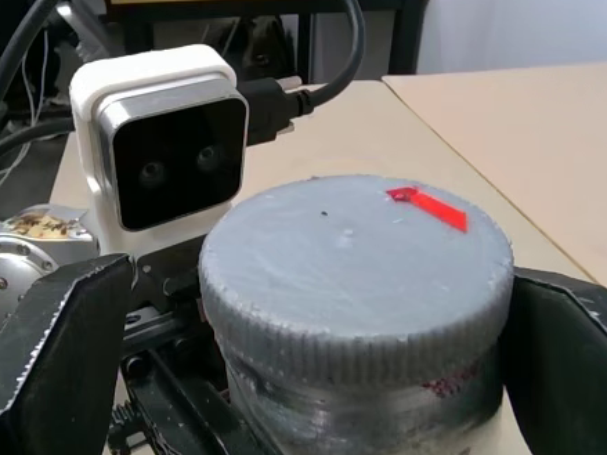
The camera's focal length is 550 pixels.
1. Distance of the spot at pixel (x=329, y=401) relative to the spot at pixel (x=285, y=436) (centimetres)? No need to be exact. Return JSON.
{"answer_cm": 1}
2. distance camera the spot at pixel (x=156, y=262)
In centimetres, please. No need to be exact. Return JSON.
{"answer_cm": 17}
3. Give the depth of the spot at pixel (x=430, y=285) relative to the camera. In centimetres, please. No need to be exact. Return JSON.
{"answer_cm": 8}
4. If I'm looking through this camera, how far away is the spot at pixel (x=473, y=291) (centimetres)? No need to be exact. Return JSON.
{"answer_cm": 8}
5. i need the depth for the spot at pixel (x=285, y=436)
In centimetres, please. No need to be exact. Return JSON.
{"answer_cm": 8}
